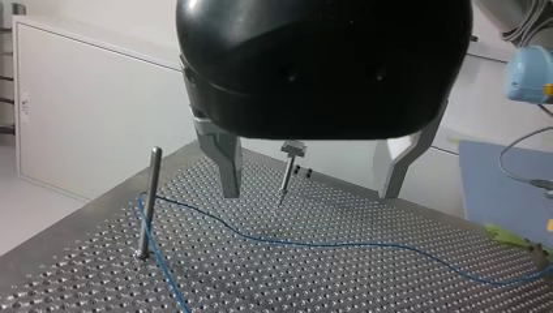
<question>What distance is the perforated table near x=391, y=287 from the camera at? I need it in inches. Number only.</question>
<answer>23.7</answer>
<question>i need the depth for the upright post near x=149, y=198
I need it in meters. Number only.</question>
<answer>0.492</answer>
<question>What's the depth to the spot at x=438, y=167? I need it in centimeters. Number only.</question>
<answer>131.4</answer>
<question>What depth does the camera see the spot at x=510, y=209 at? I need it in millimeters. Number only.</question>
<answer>1036</answer>
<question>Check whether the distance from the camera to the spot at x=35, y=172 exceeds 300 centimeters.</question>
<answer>No</answer>
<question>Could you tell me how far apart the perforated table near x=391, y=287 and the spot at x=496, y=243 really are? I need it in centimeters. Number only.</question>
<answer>36.3</answer>
